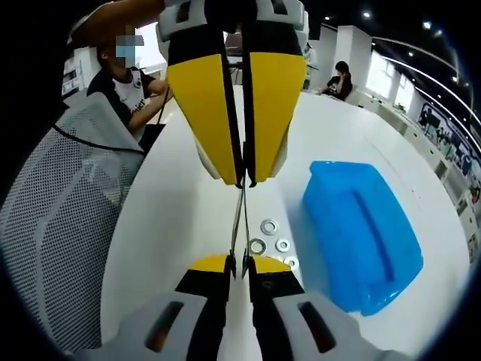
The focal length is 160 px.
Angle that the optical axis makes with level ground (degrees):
45
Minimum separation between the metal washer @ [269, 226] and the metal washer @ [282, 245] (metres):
0.009
